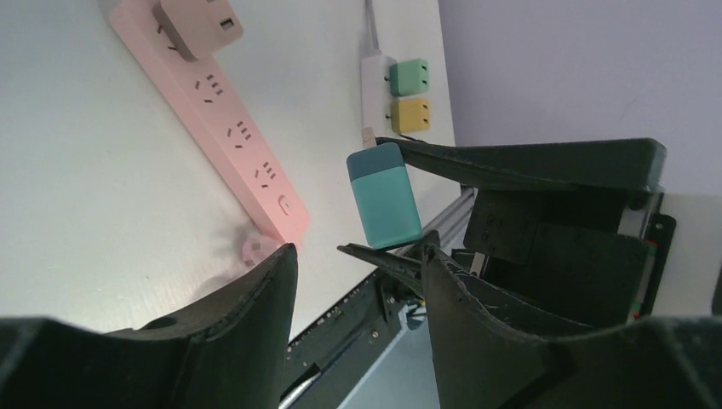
(1) Based on the image, should the gripper go left or right to retreat from the pink power strip at [191, 83]?
Solution: Right
(2) which way sideways does the plug at [409, 72] need to go in the picture to line up with the gripper?
Solution: Left
